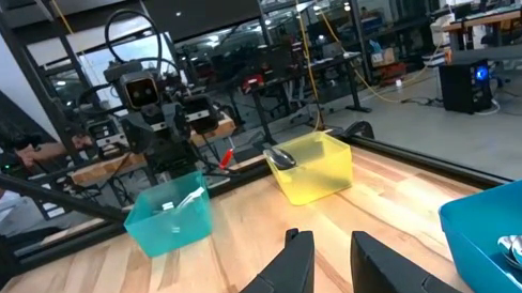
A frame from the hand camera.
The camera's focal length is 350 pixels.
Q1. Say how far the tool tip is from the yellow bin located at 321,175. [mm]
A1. 393

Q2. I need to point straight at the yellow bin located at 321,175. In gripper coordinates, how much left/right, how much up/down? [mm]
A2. right 11 / down 102

